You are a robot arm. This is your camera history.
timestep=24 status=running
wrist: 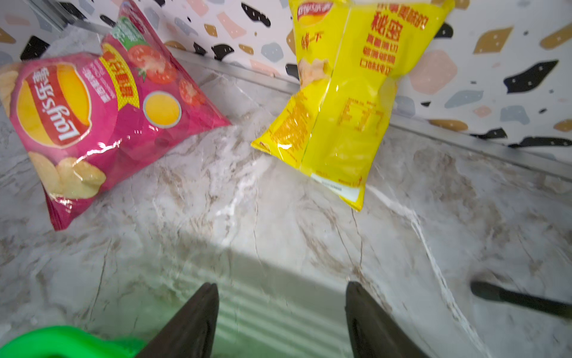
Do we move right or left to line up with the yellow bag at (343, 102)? Right
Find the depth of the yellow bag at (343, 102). Around 207 mm
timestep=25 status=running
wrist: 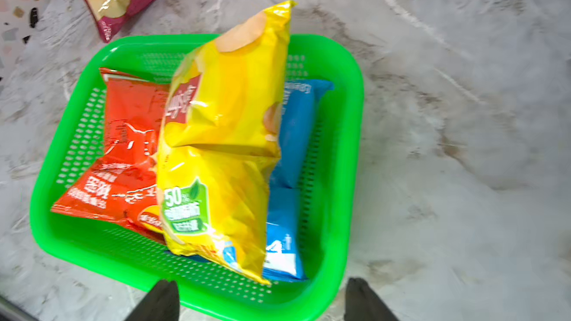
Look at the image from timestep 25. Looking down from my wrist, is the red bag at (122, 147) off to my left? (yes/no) Yes
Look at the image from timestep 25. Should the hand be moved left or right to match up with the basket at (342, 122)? Right
